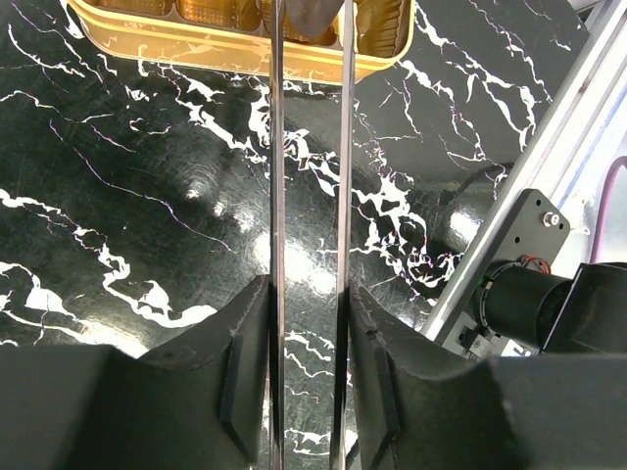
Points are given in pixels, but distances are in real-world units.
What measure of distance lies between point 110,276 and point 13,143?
9.0 centimetres

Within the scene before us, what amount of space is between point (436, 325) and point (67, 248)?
11.18 inches

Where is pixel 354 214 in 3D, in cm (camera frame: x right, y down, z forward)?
(3.0, -1.8, 29.1)

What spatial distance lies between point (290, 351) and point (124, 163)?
0.563ft

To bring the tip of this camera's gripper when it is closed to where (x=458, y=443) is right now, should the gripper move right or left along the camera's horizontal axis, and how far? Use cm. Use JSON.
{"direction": "right", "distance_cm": 2.0}

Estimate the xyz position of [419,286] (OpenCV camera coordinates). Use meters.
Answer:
(0.088, 0.040, 0.322)

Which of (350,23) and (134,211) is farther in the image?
(134,211)

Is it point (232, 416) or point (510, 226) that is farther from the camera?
point (510, 226)

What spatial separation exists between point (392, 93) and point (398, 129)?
0.089 ft

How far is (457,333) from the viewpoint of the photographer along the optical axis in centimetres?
33.0

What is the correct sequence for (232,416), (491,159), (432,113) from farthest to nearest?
(491,159), (432,113), (232,416)

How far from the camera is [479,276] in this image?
0.333 m

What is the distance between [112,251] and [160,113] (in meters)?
0.090

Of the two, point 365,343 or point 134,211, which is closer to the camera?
point 365,343

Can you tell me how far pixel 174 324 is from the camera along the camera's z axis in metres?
0.253

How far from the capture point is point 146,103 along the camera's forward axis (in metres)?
0.230

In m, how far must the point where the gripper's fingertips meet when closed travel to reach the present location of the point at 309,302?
0.140

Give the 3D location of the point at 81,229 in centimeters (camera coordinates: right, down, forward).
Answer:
(-13.9, -0.5, 22.6)

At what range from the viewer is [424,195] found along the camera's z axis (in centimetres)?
31.1

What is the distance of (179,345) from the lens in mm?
80

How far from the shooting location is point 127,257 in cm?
23.7

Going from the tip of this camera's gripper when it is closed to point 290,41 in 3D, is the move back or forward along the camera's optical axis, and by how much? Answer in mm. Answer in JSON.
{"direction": "forward", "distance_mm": 49}

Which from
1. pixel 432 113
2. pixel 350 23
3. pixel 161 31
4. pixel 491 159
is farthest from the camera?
pixel 491 159

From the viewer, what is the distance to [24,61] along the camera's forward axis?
206mm

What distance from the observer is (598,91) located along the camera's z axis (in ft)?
1.210

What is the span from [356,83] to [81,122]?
18.1 cm

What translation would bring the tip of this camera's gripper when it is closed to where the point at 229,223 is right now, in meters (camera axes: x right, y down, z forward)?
(-0.056, -0.029, 0.108)
